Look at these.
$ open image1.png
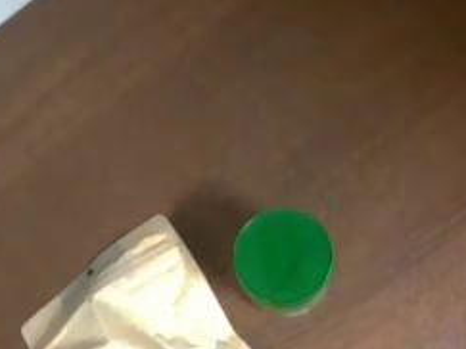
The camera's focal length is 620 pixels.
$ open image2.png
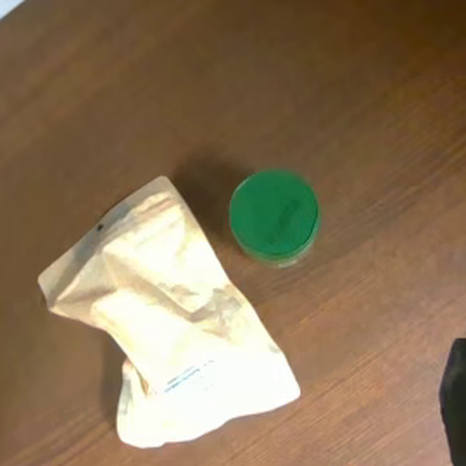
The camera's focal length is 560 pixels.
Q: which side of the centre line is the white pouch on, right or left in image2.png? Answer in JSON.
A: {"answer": "left"}
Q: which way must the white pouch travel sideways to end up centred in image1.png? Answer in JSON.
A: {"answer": "right"}
